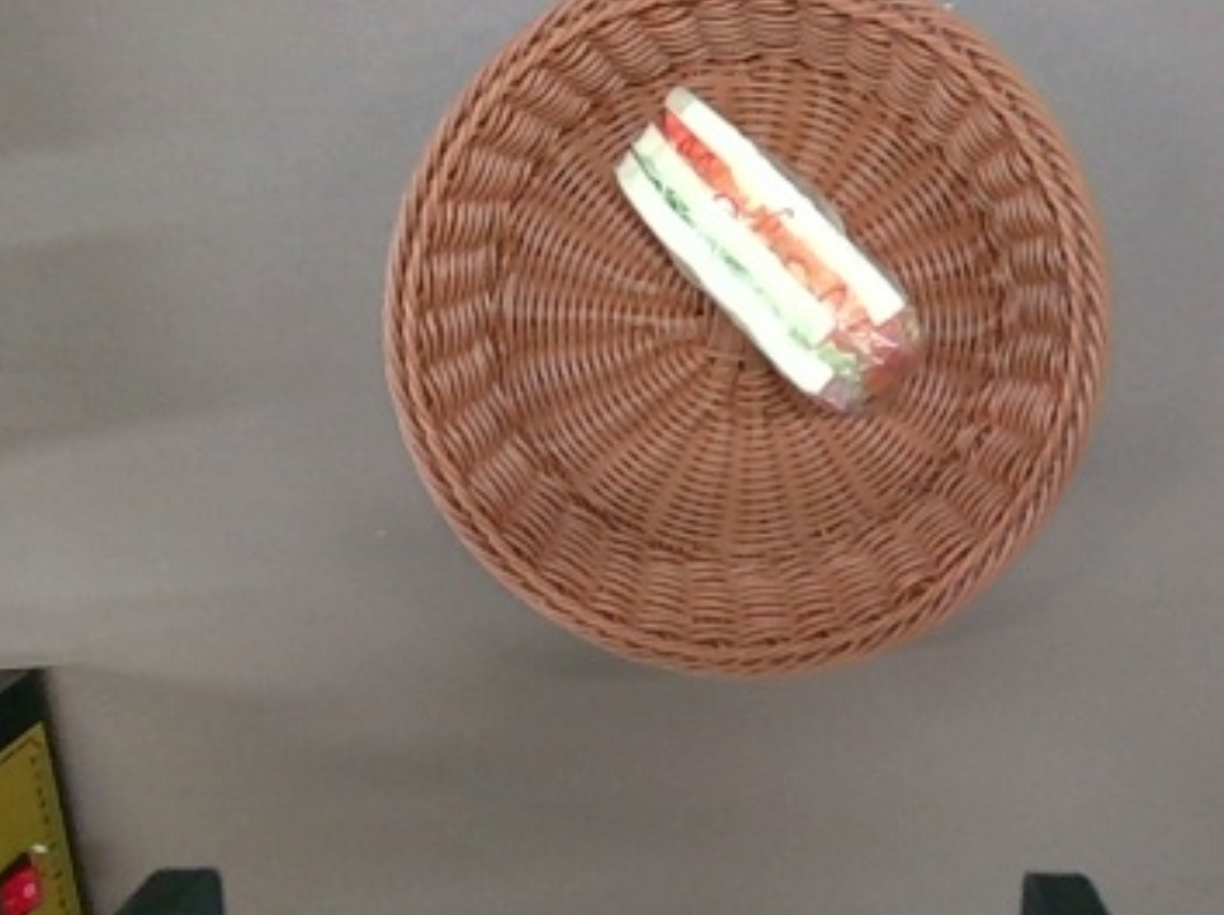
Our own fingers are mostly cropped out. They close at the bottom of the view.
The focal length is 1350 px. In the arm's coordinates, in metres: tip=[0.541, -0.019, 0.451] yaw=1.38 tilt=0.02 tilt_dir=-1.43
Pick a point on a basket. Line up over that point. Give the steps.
Basket: pixel (705, 521)
Spot straight below the gripper: (715, 411)
Error right in the picture ~ -0.005 m
Error up in the picture ~ -0.049 m
Picture right, in the arm's axes = (cos(yaw), sin(yaw)) = (cos(1.38), sin(1.38)) = (0.190, 0.982)
Picture up, in the arm's axes = (-sin(yaw), cos(yaw)) = (-0.982, 0.190)
Move = error right * picture right + error up * picture up = -0.005 * (0.190, 0.982) + (-0.049) * (-0.982, 0.190) = (0.047, -0.014) m
Target = tip + move = (0.541, -0.019) + (0.047, -0.014) = (0.588, -0.033) m
Length of the move = sqrt(0.047**2 + (-0.014)**2) = 0.049 m
Lined up before the move (within 0.02 m)? 0.049 >= 0.02, so no
